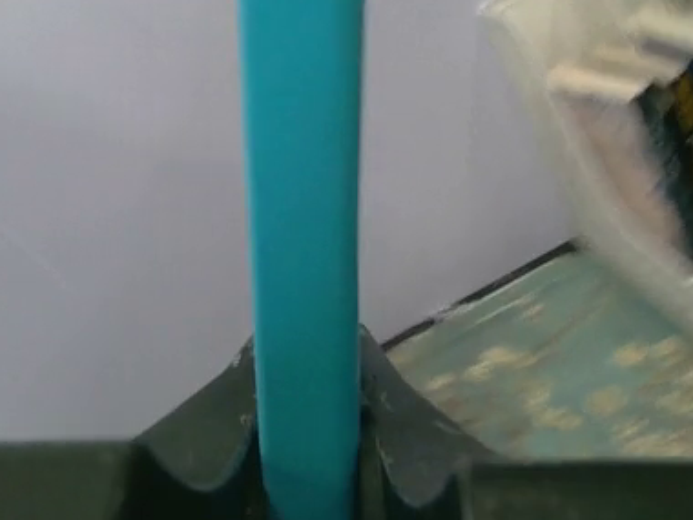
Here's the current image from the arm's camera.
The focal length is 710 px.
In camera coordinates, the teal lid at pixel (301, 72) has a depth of 7 cm.
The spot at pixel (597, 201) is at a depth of 64 cm.
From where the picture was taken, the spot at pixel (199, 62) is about 64 cm away.
